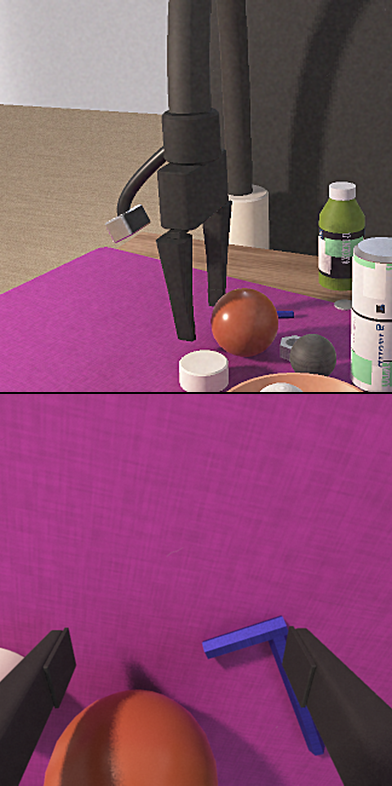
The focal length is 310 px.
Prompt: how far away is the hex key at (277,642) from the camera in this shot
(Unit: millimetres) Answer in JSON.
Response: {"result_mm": 125}

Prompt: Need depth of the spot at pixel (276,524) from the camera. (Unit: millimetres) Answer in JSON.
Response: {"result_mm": 109}

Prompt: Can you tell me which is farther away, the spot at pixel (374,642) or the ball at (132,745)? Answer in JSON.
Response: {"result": "spot at pixel (374,642)"}

